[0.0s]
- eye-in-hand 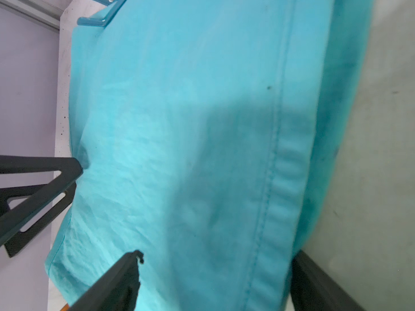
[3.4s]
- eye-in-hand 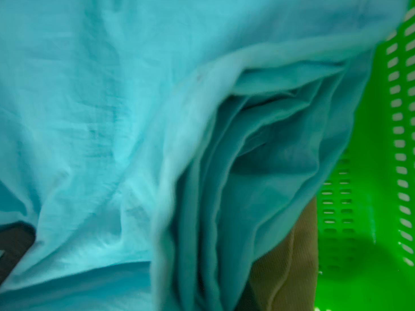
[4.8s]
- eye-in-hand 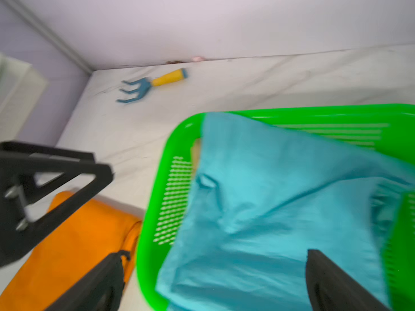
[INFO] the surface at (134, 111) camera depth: 535 mm.
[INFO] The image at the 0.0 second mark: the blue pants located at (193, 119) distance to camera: 106 mm.
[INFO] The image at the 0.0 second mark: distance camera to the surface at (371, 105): 76 mm.
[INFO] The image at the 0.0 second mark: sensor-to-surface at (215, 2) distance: 103 mm.
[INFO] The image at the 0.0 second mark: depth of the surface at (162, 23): 129 mm.
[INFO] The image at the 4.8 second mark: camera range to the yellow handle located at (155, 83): 528 mm.
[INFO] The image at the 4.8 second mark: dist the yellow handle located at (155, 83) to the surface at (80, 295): 523 mm.
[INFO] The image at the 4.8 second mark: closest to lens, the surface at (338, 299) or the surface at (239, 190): The surface at (338, 299).
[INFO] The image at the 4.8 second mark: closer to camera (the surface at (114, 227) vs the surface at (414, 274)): The surface at (414, 274).
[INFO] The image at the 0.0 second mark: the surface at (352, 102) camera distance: 80 mm.
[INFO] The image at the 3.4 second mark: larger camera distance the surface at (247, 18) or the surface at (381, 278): The surface at (381, 278).
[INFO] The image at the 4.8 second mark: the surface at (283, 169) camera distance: 247 mm.
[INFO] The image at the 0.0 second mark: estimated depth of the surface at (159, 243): 122 mm.
